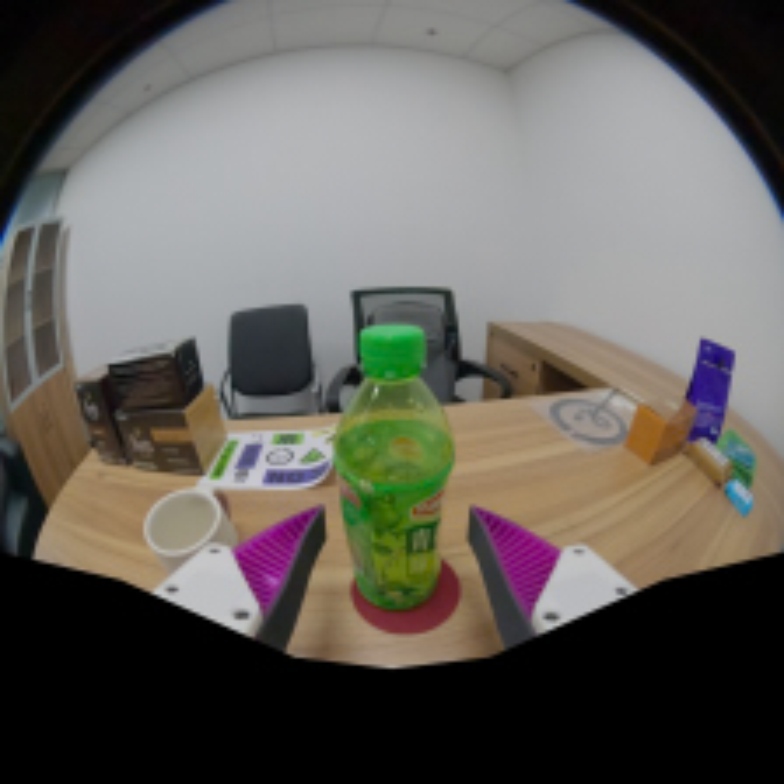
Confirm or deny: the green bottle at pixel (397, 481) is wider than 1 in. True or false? true
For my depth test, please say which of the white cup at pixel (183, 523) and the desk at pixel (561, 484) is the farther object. The farther one is the desk.
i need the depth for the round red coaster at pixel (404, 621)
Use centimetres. Approximately 17.9 cm.
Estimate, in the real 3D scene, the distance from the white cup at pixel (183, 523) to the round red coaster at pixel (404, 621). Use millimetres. Estimated: 202 mm.
